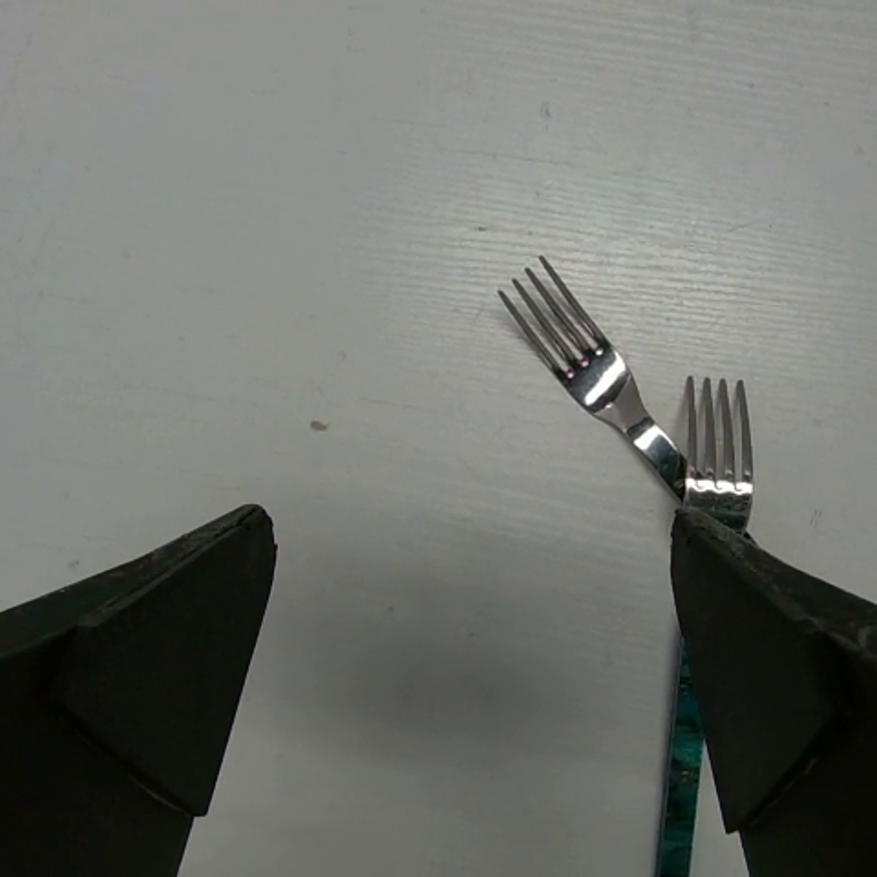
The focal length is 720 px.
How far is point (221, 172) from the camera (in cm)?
28.7
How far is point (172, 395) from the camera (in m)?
0.292
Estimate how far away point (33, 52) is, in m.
0.289
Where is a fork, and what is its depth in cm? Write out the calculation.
Location: (574, 348)
Endpoints: (535, 298), (684, 490)
Size in the image = √((684 - 535)² + (490 - 298)²) = 243 px
Physical size ≈ 9.4 cm
Depth = focal length × physical size / size in the image = 720 × 9.4 / 243 = 27.9 cm
